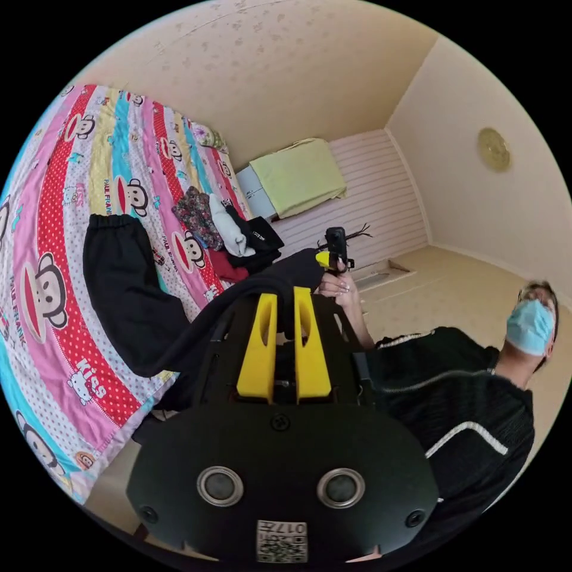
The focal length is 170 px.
The z-distance from the camera to the spot at [392, 259] is 2.30 m.
The actual distance between the spot at [252, 438] and the spot at [232, 215] is close to 0.82 m.
Of the spot at [394, 193] and the spot at [232, 215], the one in front from the camera's view is the spot at [232, 215].
The Euclidean distance from the spot at [314, 173] to the spot at [394, 193] measures 1.25 m.
